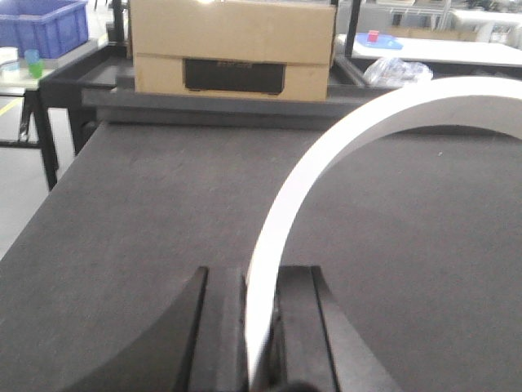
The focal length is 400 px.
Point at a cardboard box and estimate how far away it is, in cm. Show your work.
Location: (229, 48)
Edges: (133, 45), (330, 52)
Size in the image = sqrt((330 - 133)^2 + (52 - 45)^2) = 197 px
Real size ≈ 45.0 cm
Depth = focal length * real size / size in the image = 400 * 45.0 / 197 = 91.4 cm
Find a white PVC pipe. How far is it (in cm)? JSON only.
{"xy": [481, 102], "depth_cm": 13.7}
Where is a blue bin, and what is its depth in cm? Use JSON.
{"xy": [50, 26], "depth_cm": 141.9}
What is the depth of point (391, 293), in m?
0.542
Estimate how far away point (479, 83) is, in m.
0.138
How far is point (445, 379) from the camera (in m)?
0.435
